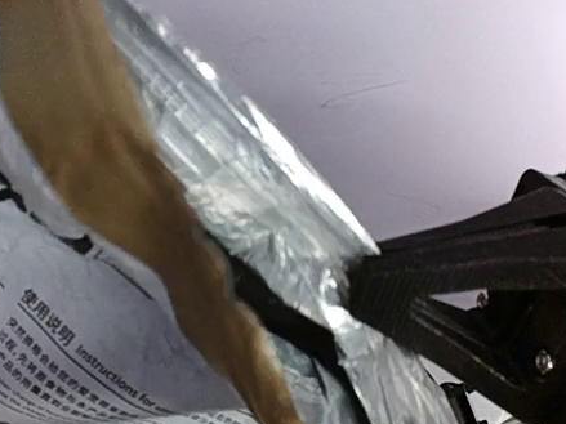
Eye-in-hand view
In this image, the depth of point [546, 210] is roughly 0.115 m.
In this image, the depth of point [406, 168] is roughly 0.594 m.
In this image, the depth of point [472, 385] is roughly 0.111 m.
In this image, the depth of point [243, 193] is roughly 0.103 m.
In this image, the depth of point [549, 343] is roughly 0.105 m.
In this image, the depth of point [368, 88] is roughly 0.577 m.
